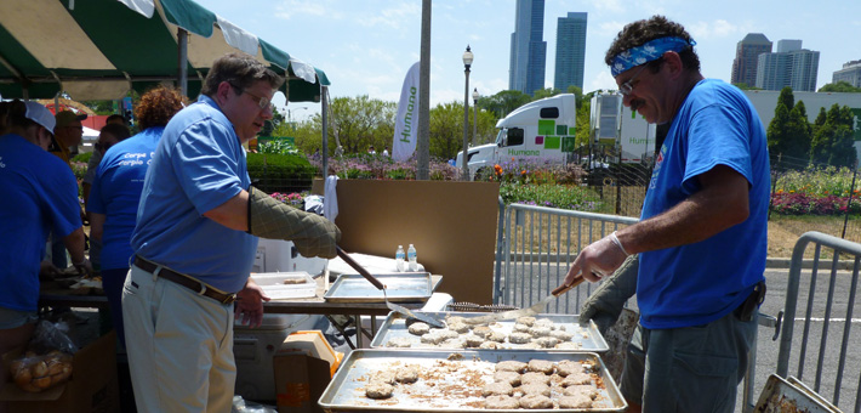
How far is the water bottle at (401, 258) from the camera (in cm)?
478.9
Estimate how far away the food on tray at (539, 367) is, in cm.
200.9
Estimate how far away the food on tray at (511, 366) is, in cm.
202.3
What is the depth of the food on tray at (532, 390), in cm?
183.3
